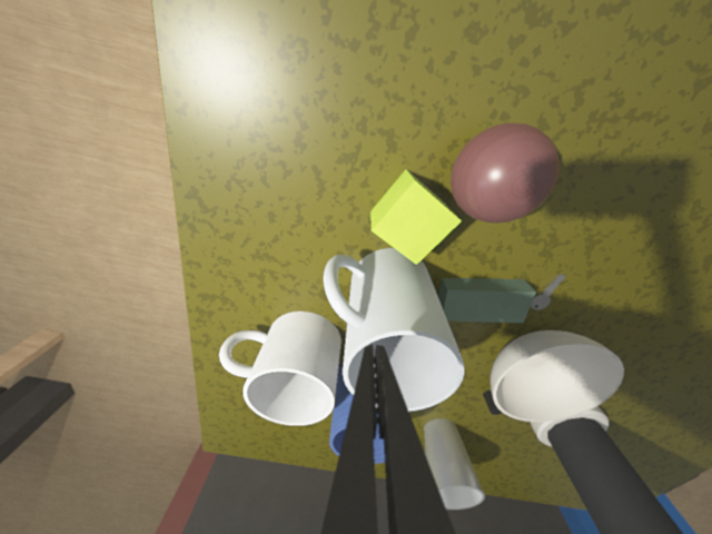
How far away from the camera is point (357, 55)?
183 mm

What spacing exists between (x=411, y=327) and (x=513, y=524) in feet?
2.611

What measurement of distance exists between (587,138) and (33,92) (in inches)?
49.51

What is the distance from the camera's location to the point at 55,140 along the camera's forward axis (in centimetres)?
78.9

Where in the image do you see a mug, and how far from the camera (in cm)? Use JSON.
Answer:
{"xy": [393, 310], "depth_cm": 17.4}

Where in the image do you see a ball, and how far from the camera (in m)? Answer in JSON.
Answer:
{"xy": [504, 172], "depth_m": 0.158}

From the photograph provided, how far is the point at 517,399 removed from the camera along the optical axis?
318mm

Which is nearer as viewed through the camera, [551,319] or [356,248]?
[356,248]

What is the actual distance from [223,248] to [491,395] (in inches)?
14.74

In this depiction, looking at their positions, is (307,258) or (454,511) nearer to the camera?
(307,258)

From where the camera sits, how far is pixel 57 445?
1709mm

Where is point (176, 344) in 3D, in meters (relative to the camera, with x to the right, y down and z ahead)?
(-0.824, 0.355, 1.203)

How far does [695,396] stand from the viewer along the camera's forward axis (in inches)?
13.61

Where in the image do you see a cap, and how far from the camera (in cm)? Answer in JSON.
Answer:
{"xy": [491, 403], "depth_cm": 34.0}

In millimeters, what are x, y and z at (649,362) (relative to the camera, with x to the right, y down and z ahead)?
(356, 115, 318)

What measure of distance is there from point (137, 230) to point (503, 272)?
1142 mm

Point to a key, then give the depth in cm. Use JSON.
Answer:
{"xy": [544, 296], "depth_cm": 27.2}

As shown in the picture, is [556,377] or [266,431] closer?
[556,377]

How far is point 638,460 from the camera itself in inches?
16.79

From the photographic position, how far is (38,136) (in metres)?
0.784

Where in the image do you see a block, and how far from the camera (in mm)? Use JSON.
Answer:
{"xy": [412, 218], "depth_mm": 192}

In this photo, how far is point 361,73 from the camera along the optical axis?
0.618ft

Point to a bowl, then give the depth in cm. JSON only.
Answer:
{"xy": [553, 376], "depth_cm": 32.0}
